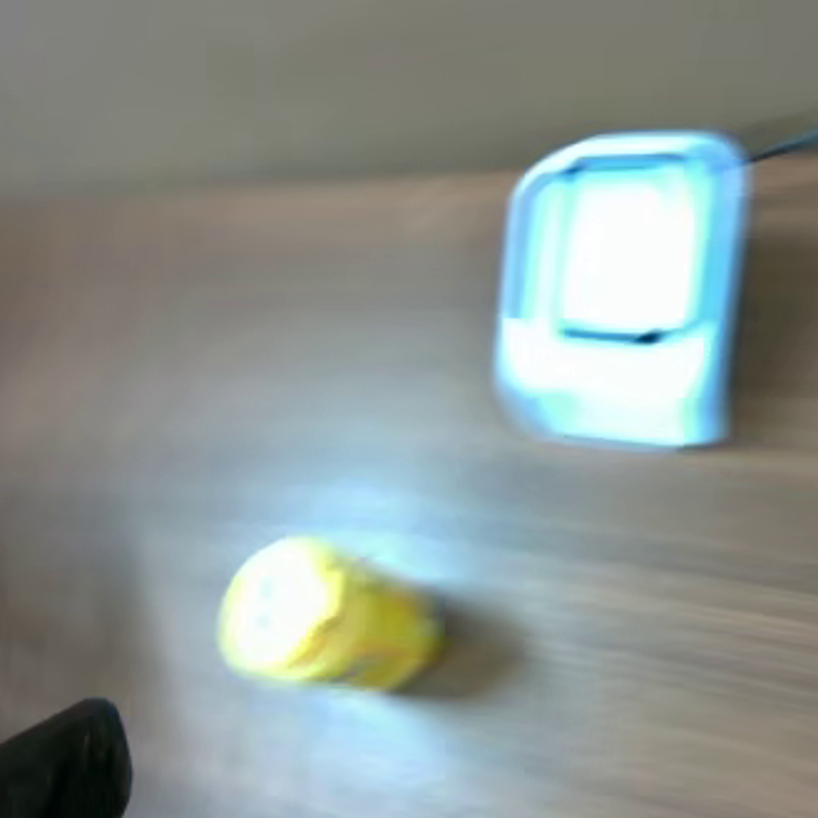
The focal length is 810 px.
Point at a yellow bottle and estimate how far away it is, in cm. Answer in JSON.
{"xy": [329, 622], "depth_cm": 33.0}
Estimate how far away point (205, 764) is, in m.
0.430
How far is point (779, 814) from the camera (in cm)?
32.8
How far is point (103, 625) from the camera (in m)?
0.490
